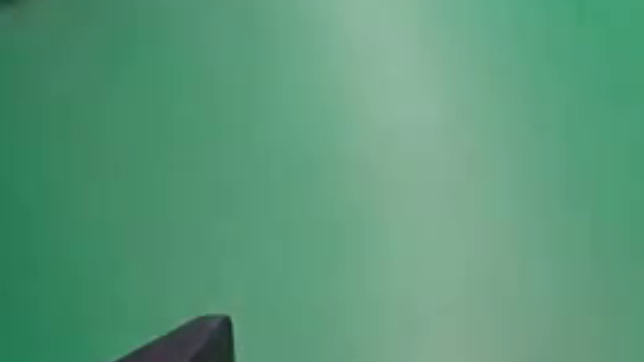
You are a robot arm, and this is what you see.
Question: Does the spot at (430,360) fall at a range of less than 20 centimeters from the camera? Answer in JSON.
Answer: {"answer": false}

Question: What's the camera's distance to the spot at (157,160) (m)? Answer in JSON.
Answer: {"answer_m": 0.343}

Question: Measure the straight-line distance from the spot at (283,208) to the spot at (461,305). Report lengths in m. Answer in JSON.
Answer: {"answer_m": 0.083}

